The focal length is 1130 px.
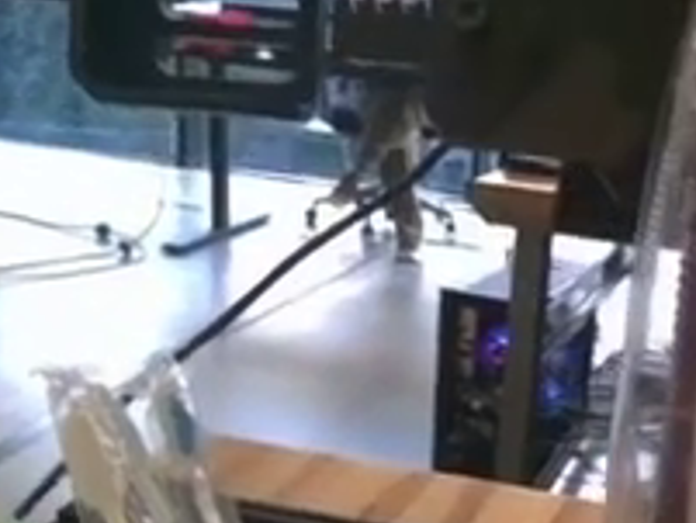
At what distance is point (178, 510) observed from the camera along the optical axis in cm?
36.9

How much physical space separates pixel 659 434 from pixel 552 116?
0.055 metres

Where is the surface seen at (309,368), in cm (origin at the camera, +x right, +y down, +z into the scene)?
(-9.4, 30.9, 326.0)

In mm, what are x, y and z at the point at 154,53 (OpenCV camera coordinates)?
(-28, -31, 185)

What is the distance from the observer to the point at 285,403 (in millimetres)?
2997

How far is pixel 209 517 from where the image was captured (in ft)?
1.240

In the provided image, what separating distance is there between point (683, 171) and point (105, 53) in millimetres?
103

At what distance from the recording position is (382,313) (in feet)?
12.400

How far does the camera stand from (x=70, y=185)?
16.458 ft

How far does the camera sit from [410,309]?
3825mm

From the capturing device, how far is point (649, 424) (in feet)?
0.356

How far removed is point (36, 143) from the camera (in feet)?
17.409

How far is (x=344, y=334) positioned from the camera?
11.729ft

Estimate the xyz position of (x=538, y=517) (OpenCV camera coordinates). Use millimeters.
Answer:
(114, 154, 659)

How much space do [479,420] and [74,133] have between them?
3.261 meters
